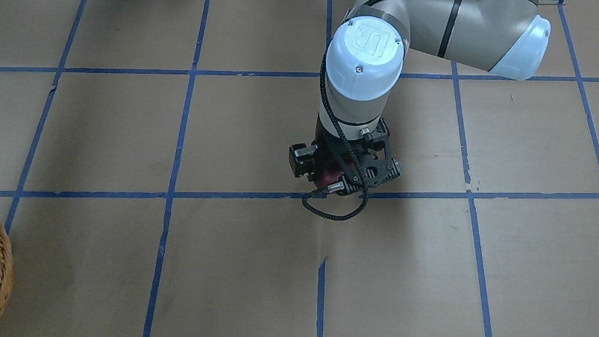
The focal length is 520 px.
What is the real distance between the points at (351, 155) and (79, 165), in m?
0.499
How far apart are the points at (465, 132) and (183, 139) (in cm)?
49.3
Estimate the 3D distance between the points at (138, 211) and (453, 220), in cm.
50.5
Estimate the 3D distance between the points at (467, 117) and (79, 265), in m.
0.671
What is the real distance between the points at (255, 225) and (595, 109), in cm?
64.0
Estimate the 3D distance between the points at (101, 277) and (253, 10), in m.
0.550
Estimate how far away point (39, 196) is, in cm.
83.1
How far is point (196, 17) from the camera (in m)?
1.031
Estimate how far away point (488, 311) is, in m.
0.773
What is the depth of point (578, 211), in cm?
86.0
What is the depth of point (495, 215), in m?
0.848
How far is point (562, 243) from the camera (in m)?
0.832
